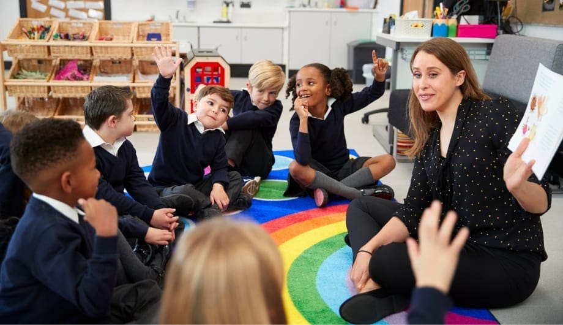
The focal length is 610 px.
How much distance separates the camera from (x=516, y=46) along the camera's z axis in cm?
352

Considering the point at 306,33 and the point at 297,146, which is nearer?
the point at 297,146

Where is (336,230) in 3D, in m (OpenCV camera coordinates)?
(0.23, 0.29, 2.60)

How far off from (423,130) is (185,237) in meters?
1.33

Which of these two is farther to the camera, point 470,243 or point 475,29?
point 475,29

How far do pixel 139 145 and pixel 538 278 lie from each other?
284 centimetres

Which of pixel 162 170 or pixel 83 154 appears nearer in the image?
pixel 83 154

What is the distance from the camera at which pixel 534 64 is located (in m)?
3.27

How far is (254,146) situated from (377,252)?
145 centimetres

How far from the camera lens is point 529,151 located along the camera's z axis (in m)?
1.55

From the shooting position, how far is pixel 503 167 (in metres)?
1.83

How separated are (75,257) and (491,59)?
126 inches

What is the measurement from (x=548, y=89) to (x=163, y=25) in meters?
3.68

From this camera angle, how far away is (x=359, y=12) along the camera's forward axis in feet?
24.0

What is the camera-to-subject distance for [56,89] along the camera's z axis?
4422 millimetres

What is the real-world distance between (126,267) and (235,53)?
228 inches

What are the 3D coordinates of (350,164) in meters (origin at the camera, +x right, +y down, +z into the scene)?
(0.35, 0.01, 3.11)

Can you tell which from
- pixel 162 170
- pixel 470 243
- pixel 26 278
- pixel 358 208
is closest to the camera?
pixel 26 278

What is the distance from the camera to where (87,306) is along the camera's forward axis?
50.9 inches

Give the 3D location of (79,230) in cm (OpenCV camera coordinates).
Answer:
(-46, 15, 140)

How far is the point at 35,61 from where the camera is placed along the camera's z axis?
4621mm

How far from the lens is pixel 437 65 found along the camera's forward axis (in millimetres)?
1941

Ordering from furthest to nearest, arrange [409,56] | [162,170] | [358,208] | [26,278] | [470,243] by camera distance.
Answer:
1. [409,56]
2. [162,170]
3. [358,208]
4. [470,243]
5. [26,278]
